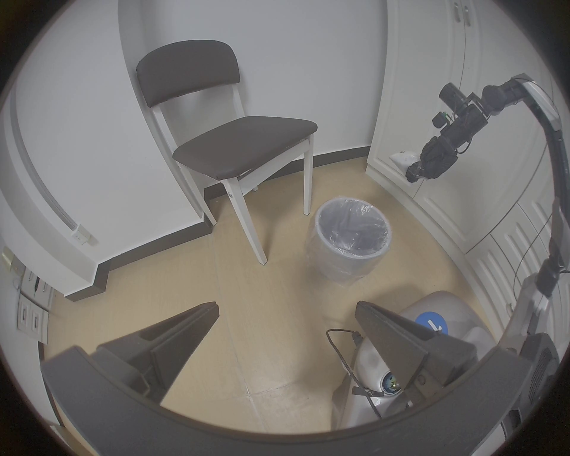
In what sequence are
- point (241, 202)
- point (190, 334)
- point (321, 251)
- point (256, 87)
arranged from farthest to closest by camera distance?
1. point (256, 87)
2. point (321, 251)
3. point (241, 202)
4. point (190, 334)

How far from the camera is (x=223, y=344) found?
1.429 ft

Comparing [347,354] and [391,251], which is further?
[391,251]

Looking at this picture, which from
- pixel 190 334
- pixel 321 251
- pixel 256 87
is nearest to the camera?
pixel 190 334

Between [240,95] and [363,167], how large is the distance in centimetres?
94.2

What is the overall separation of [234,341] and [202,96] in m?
0.999

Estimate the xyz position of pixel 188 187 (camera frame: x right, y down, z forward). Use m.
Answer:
(-0.417, -0.179, 0.593)

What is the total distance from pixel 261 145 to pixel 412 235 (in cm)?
80.8

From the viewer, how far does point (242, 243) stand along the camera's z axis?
27.25 inches

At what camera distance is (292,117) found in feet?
2.444

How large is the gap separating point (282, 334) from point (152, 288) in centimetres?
63.7

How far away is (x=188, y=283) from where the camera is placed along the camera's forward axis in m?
0.579

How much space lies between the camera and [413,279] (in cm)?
51.5

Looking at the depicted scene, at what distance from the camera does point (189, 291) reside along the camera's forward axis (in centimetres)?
55.8

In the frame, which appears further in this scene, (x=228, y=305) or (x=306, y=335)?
(x=228, y=305)

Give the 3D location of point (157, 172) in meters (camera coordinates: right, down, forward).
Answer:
(-0.460, -0.202, 0.437)

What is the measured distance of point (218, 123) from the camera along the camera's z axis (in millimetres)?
622

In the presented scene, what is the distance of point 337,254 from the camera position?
14.62 inches

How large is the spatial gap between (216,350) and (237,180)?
1.829ft

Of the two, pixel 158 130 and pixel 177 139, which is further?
pixel 177 139

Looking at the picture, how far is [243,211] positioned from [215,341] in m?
0.470

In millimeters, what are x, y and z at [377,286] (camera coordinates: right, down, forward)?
(364, 228, 525)

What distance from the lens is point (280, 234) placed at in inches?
27.89
